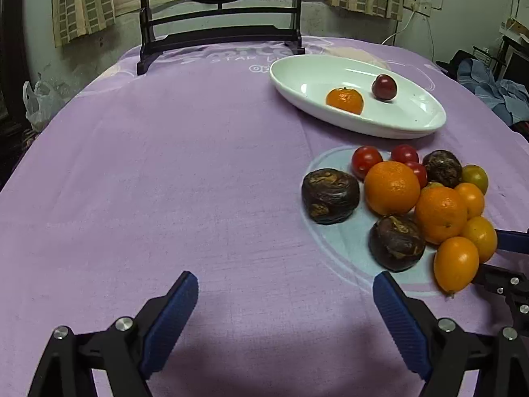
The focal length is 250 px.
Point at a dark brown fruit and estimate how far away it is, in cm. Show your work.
Location: (330, 192)
Opposite edges: (303, 201), (359, 189)
Size in the image = √((359 - 303)² + (201 - 189)²) = 57 px
Actual size ≈ 4.3 cm
Distance from the camera = focal length · actual size / size in the image = 250 · 4.3 / 57 = 18.9 cm
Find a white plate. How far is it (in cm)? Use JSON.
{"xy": [303, 79], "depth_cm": 34.7}
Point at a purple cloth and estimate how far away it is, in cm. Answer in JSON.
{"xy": [171, 170], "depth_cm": 20.5}
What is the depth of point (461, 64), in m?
0.839
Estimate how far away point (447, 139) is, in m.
0.286
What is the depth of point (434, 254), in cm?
16.5
